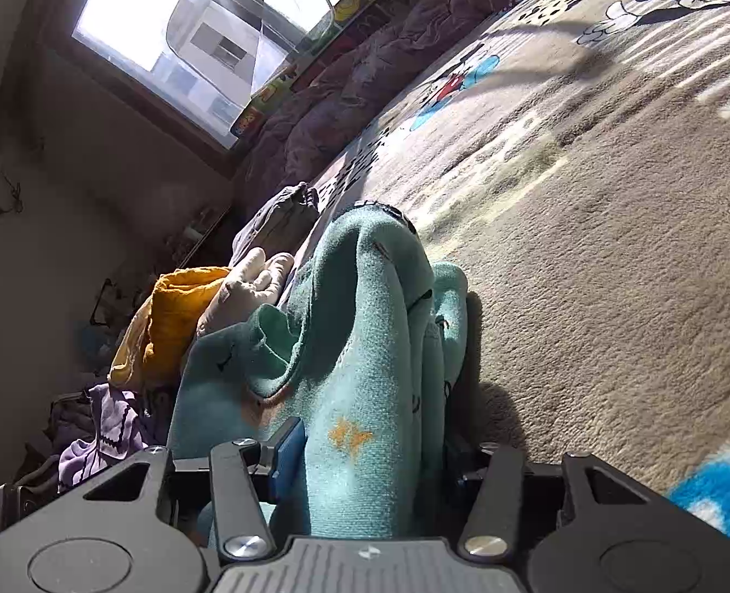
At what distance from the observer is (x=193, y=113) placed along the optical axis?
1779 mm

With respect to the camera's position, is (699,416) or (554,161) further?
(554,161)

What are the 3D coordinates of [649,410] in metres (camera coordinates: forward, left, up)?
(0.089, -0.079, -0.030)

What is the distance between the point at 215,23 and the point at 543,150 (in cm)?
191.8

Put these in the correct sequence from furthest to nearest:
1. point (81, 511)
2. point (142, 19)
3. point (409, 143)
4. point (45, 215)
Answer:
point (45, 215) > point (142, 19) > point (409, 143) > point (81, 511)

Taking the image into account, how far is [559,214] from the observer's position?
180 millimetres

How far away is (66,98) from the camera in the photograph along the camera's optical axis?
1692 mm

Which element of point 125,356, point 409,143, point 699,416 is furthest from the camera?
point 125,356

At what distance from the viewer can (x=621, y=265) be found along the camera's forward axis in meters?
0.129

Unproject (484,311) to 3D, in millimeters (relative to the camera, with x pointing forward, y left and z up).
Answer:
(184, -55, -6)

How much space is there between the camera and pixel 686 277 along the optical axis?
0.333ft

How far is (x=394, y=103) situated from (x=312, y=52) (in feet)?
2.195

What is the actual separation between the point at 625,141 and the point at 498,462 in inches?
7.04

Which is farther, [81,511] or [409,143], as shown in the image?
[409,143]

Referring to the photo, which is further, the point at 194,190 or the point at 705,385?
the point at 194,190

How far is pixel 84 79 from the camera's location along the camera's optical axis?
162.8 centimetres

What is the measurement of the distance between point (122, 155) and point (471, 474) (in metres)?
2.436

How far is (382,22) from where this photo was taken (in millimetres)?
1366

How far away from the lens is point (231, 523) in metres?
0.059

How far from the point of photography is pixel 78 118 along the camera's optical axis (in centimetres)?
177.0

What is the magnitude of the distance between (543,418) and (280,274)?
52.0cm

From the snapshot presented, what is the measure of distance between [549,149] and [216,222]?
1.888 meters

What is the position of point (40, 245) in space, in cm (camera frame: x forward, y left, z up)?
(171.0, 177.5, 32.8)
